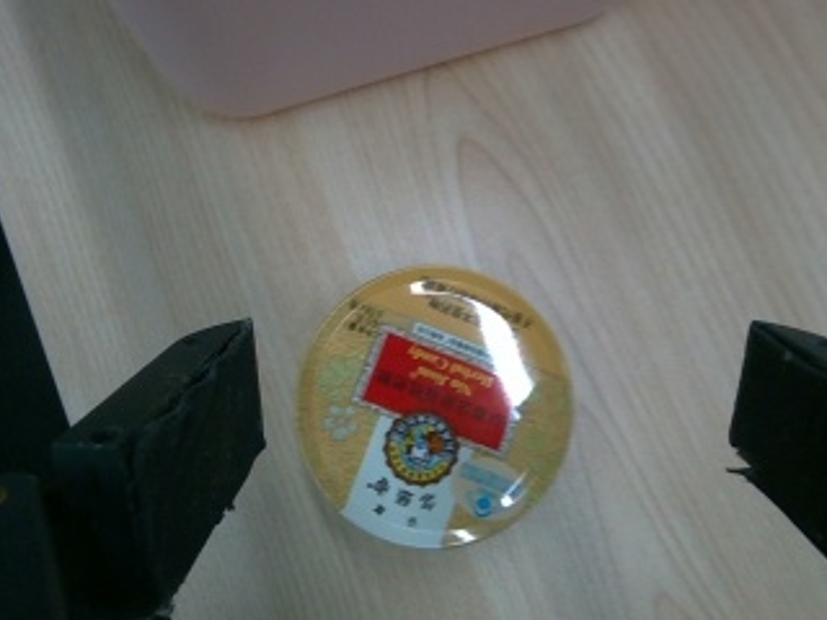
(1) Find the true width of the small round tin. Use mm. Leave out the unit.
Solution: 68
